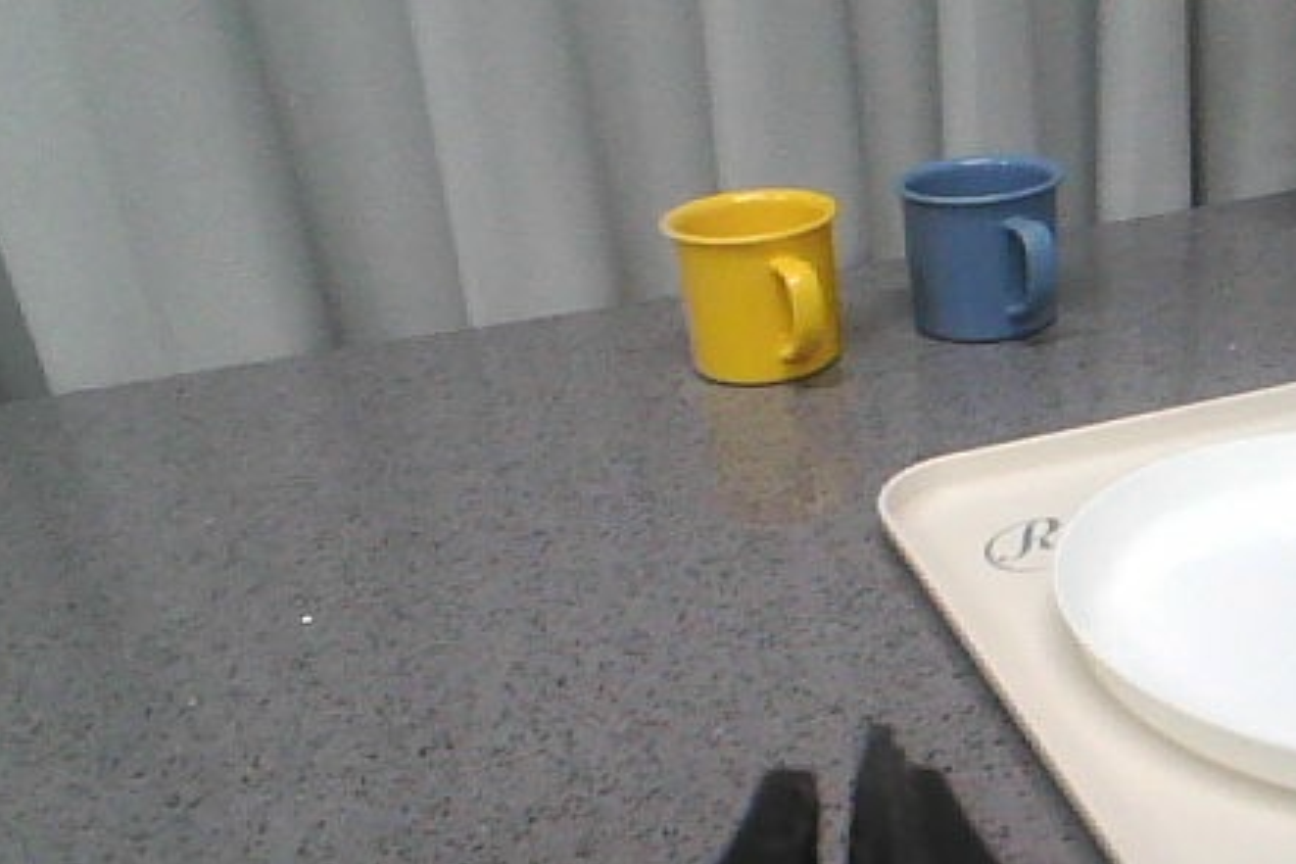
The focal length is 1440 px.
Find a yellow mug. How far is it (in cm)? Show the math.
Location: (756, 248)
Edges: (682, 288), (834, 284)
Apparent size = √((834 − 682)² + (288 − 284)²) = 152 px
Physical size ≈ 6.7 cm
Distance = focal length × physical size ÷ apparent size = 1440 × 6.7 ÷ 152 = 63.5 cm
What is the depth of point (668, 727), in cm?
40.0
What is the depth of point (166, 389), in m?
0.689
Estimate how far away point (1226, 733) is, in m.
0.345
